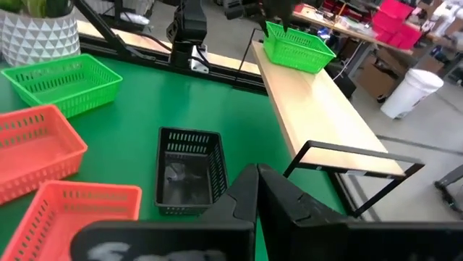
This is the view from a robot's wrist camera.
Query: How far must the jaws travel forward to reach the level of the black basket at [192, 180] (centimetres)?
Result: Approx. 25.4 centimetres.
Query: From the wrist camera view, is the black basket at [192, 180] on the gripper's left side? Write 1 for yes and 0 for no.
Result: 1
